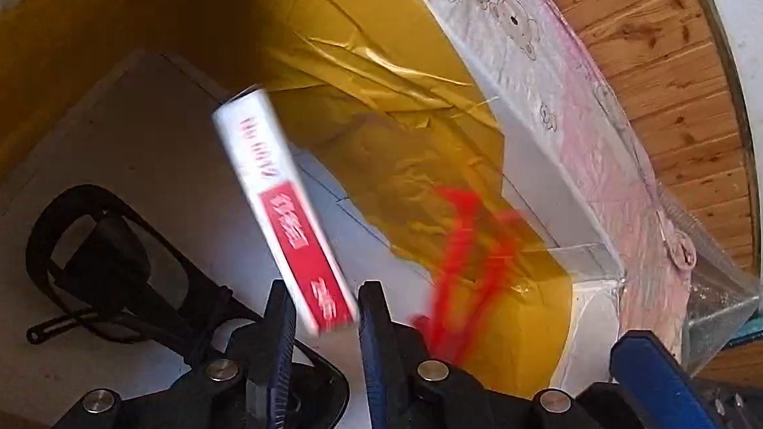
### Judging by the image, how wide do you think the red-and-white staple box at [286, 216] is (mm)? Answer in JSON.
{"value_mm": 13}

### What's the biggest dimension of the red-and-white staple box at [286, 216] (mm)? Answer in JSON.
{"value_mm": 60}

